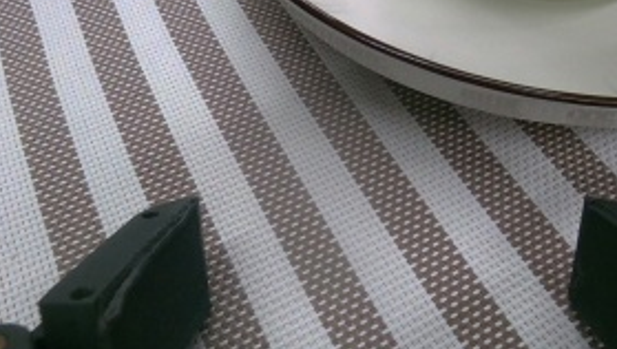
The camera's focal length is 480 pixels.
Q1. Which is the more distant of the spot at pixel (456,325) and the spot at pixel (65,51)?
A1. spot at pixel (65,51)

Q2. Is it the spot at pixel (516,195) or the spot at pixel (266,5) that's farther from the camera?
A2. spot at pixel (266,5)

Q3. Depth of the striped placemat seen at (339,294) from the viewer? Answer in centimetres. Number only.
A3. 10.2

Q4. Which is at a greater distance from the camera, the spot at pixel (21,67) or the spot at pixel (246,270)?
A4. spot at pixel (21,67)

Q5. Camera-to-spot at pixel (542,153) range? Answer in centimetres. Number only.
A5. 11.7

